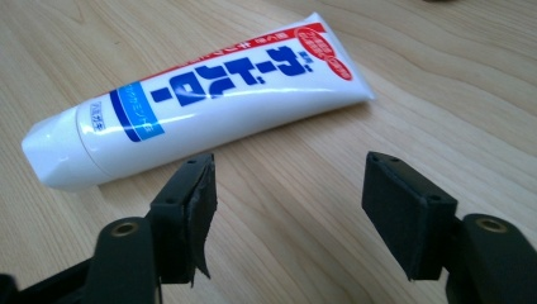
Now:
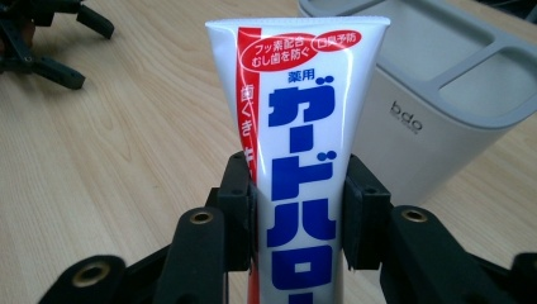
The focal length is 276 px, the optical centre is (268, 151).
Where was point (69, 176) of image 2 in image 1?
[13, 53]
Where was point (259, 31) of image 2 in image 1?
moved
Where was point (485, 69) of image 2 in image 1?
out of view
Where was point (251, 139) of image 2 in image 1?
moved
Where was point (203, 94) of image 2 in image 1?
out of view
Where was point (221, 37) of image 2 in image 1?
moved
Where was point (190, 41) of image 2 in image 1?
out of view
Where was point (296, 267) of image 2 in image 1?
out of view
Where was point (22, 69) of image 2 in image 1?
out of view
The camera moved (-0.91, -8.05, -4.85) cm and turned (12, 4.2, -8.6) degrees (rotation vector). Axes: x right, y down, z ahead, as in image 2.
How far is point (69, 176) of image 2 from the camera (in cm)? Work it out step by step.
Same point in image 1: (13, 53)
Lens distortion: small
Without the rotation = (13, 53) rotated by (-12, -4.2, 8.6) degrees = (6, 72)
Disparity in y = 72 - 176 = -104 px
Pixels from centre = 72 - 151 = -79 px
Depth = (focal length · move down - pixels from centre · move ahead) / disparity = (276 · (-8.05) - (-79) · (-4.85)) / (-104) = (-2221.8 - 383.15) / (-104) = -2604.95 / (-104) = 25.0 cm
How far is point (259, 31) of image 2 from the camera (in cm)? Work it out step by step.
Same point in image 1: it moved, so can't triangulate
Estimated depth ≈ 7.4 cm
